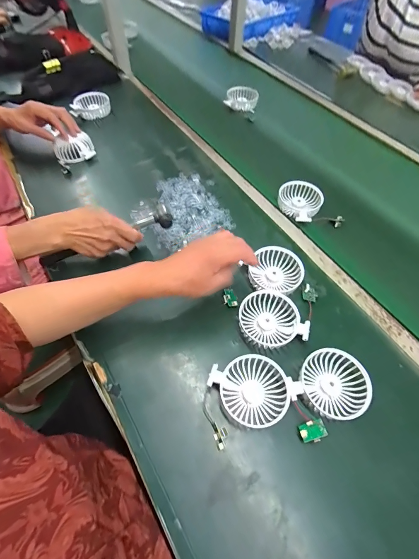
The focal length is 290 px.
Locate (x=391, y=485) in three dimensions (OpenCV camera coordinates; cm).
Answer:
(22.3, 25.4, 35.6)

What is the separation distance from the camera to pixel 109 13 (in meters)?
0.80

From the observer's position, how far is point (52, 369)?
3.069 ft

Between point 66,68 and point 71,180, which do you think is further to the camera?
point 66,68

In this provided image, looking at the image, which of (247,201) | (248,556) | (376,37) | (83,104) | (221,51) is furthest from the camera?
(221,51)

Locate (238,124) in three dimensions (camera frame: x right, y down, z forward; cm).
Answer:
(8.3, -44.7, 83.9)

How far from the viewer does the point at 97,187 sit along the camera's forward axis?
25.01 inches

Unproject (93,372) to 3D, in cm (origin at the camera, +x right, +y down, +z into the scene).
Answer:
(-16.4, 13.1, 41.1)

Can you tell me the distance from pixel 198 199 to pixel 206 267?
0.29m

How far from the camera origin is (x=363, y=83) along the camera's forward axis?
3.003ft

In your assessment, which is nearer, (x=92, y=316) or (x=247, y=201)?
(x=92, y=316)

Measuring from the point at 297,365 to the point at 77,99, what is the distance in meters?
0.82

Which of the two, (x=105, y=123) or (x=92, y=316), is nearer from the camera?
(x=92, y=316)

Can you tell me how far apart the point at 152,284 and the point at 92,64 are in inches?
32.24

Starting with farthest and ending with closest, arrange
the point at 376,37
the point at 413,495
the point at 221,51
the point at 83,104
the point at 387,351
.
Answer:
the point at 221,51 → the point at 376,37 → the point at 83,104 → the point at 387,351 → the point at 413,495

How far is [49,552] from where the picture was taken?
212 millimetres

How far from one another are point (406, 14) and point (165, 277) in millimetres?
1120

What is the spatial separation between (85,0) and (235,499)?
1.74 m

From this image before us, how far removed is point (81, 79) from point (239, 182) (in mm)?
595

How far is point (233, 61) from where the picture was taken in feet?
3.58

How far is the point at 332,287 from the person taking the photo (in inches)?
19.49

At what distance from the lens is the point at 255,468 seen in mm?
357

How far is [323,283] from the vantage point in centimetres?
49.8
